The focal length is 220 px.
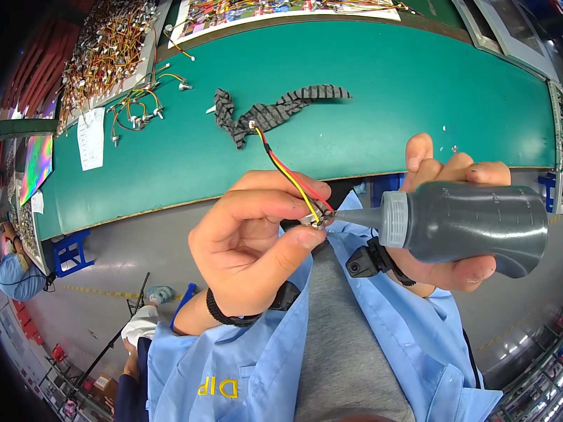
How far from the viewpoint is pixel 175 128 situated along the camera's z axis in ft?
1.10

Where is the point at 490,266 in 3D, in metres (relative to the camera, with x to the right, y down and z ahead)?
(0.094, 0.025, 0.061)

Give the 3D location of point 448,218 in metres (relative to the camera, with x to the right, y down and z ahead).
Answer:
(0.071, 0.003, 0.073)

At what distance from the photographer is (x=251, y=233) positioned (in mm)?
162

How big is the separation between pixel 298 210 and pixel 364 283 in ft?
0.62

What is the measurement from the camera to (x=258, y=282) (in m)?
0.13

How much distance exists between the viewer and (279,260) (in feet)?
0.41

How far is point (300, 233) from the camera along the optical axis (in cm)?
12.3

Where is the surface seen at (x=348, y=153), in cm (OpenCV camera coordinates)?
(10.5, -9.3, 32.6)

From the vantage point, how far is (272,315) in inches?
9.33

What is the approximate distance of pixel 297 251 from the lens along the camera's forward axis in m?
0.12

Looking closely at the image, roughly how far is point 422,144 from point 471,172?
48 mm

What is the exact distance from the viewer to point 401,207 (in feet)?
0.30

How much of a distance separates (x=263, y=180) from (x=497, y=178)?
0.14m

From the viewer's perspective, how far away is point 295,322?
199mm

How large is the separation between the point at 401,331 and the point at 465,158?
197 millimetres
